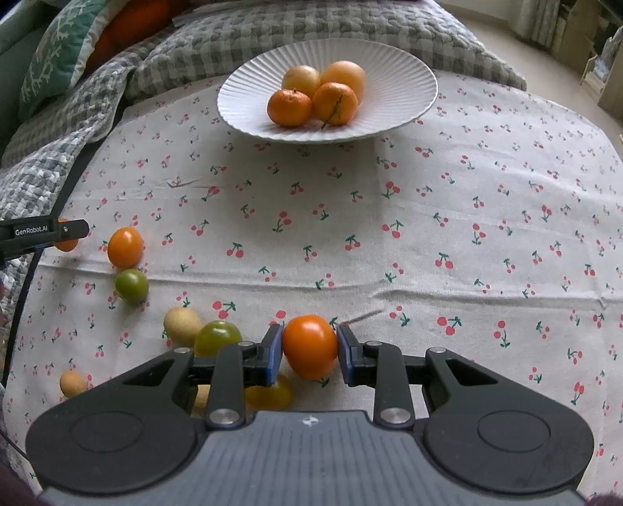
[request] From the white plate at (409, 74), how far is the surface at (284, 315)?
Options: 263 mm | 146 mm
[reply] 263 mm
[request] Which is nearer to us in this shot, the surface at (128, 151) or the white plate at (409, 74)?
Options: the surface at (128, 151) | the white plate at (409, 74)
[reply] the white plate at (409, 74)
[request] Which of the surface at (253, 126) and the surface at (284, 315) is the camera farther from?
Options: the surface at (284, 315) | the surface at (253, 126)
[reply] the surface at (253, 126)
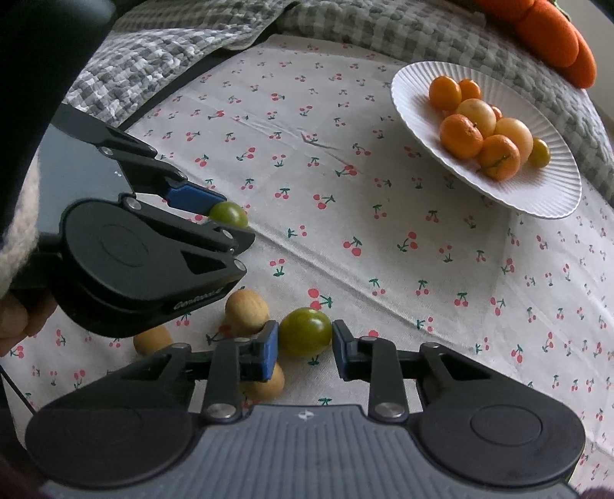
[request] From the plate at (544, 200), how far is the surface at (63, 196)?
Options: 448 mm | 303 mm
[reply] 303 mm
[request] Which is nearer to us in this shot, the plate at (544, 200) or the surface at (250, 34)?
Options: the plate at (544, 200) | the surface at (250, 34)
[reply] the plate at (544, 200)
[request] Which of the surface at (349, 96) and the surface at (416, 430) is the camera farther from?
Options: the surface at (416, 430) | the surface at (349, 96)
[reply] the surface at (349, 96)
